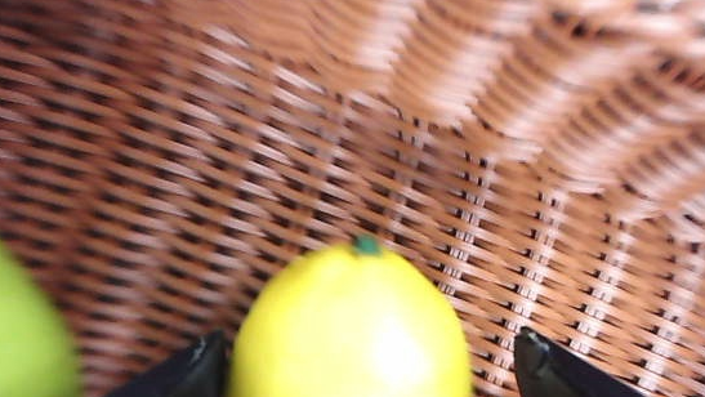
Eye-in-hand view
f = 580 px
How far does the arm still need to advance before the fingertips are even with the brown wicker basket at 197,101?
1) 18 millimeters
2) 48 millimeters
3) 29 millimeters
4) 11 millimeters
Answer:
2
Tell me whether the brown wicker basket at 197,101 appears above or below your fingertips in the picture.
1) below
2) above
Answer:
2
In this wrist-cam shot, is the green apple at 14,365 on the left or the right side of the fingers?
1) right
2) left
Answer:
2
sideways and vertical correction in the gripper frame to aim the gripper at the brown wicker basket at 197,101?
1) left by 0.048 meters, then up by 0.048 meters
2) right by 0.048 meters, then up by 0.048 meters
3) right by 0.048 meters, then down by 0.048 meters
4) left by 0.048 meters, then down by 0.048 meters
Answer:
1
